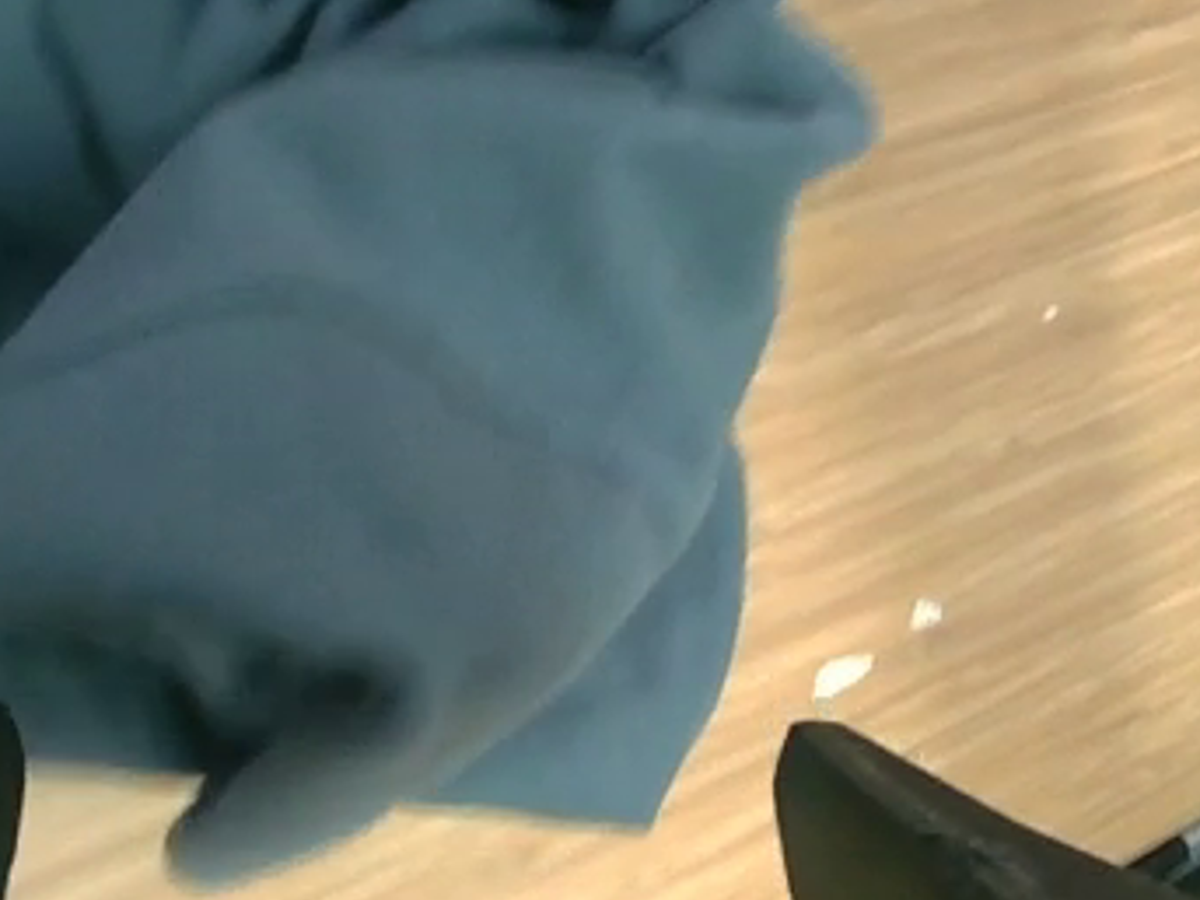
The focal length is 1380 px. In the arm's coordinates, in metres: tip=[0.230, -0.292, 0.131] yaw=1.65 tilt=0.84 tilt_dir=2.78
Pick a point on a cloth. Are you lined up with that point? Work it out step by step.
Cloth: at (124, 362)
Spot straight below the gripper: (305, 688)
Offset right in the picture ~ -0.024 m
Offset up in the picture ~ 0.042 m
Picture right, in the arm's axes = (cos(yaw), sin(yaw)) = (cos(1.65), sin(1.65)) = (-0.079, 0.997)
Picture up, in the arm's axes = (-sin(yaw), cos(yaw)) = (-0.997, -0.079)
Move = offset right * picture right + offset up * picture up = -0.024 * (-0.079, 0.997) + 0.042 * (-0.997, -0.079) = (-0.040, -0.027) m
Goal = tip + move = (0.230, -0.292) + (-0.040, -0.027) = (0.190, -0.319) m
Length of the move = sqrt((-0.040)**2 + (-0.027)**2) = 0.048 m
Lined up (within 0.02 m)? 0.048 >= 0.02, so no
